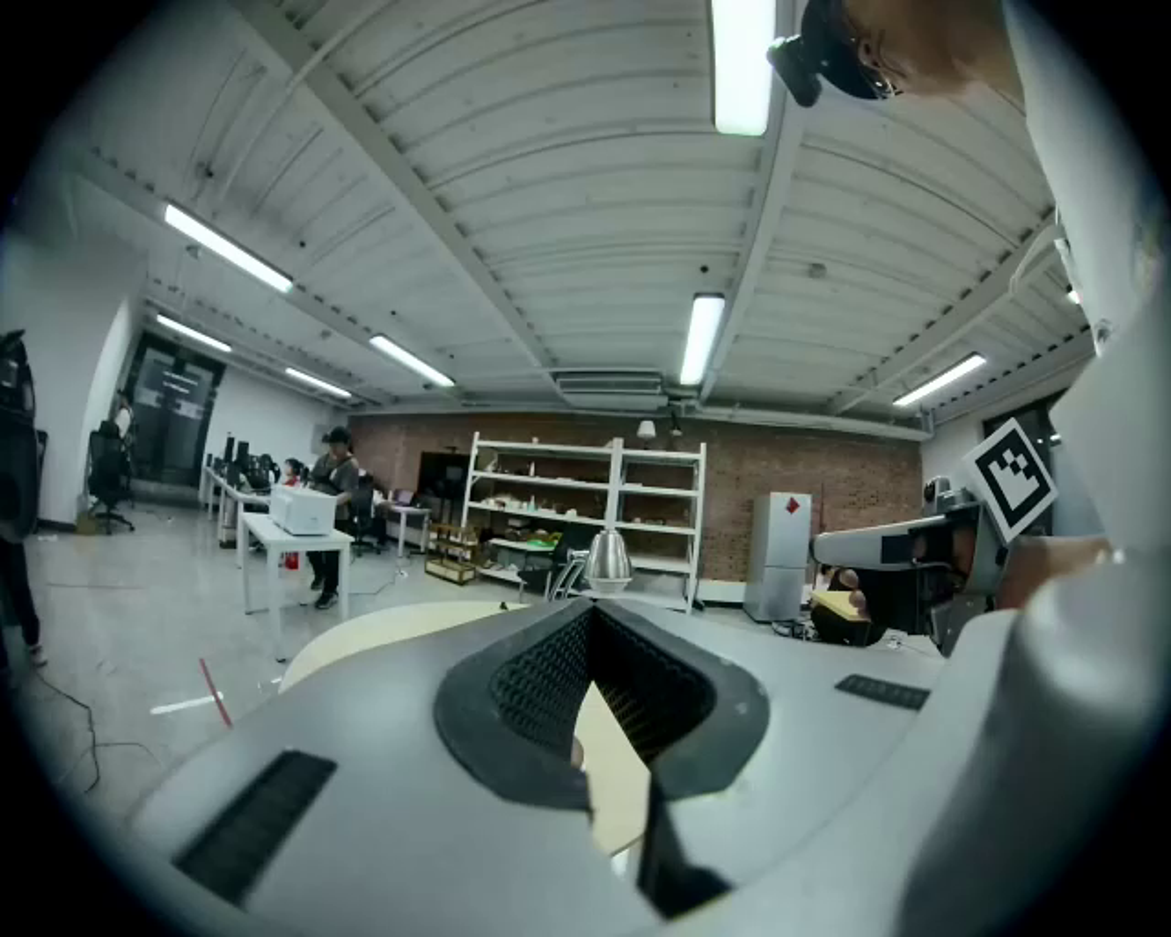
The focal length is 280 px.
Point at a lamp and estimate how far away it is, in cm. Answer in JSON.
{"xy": [606, 557], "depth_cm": 31.6}
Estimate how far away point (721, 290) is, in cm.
178.5
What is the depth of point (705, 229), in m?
1.309
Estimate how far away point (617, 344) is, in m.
2.784
